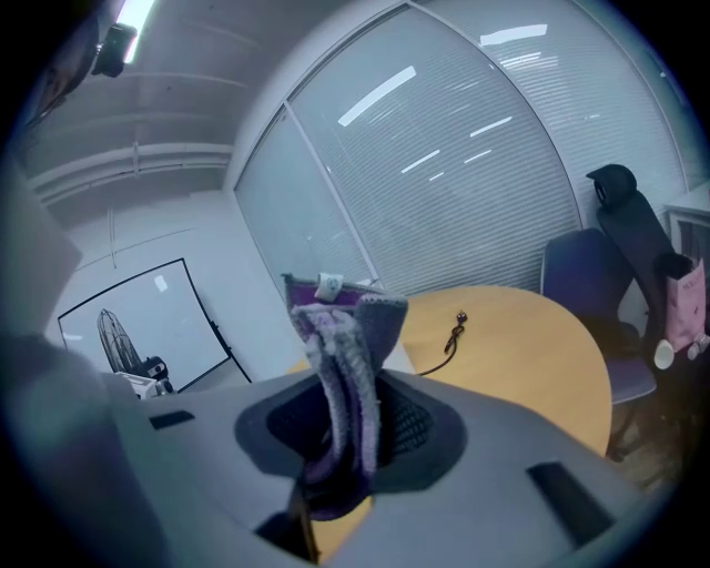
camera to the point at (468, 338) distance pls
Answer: 0.386 meters.
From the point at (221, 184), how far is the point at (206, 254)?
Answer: 0.957 meters.
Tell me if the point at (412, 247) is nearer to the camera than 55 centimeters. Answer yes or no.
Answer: No.
